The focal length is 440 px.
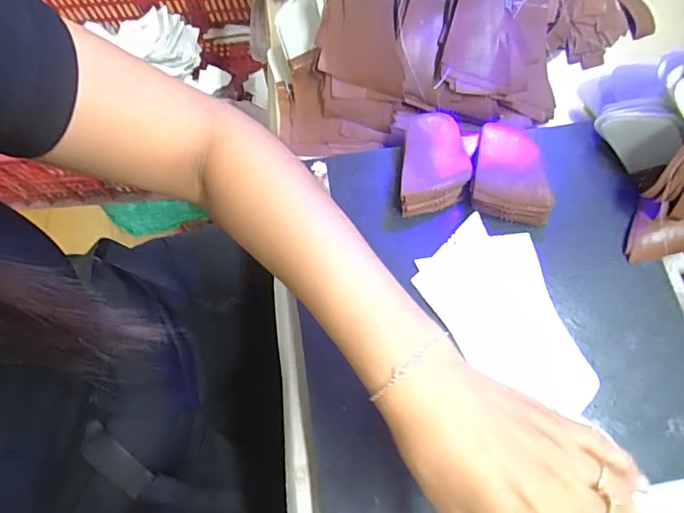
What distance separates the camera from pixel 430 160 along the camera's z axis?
0.378 metres

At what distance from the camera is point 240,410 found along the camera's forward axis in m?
0.646

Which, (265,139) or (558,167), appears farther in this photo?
(558,167)

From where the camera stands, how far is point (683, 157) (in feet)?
1.088

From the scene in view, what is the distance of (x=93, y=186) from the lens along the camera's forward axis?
806 mm

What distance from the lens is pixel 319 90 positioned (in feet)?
1.407

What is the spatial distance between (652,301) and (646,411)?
0.288 feet

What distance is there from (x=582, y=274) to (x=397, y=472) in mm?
218

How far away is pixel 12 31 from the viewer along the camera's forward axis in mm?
200

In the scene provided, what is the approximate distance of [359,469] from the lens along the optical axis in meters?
0.319

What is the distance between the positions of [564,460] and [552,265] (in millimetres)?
196

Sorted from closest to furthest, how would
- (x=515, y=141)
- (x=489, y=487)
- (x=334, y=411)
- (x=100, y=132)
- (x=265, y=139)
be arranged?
(x=489, y=487), (x=100, y=132), (x=265, y=139), (x=334, y=411), (x=515, y=141)

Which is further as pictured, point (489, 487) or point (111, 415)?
point (111, 415)

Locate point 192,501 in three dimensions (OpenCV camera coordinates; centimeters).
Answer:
(-14.5, 23.8, 43.2)

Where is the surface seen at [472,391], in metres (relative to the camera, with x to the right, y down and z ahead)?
(0.065, 0.067, 0.218)

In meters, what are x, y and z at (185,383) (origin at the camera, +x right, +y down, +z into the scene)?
(-0.152, 0.124, 0.435)

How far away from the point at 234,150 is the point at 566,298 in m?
0.281

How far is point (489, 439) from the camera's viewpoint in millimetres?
204

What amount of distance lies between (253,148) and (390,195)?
0.156 meters

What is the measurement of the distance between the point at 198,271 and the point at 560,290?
1.335 ft

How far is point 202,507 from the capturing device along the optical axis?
1.439 ft

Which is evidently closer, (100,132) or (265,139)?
(100,132)

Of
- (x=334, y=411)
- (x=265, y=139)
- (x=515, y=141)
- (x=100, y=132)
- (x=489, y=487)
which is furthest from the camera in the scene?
(x=515, y=141)
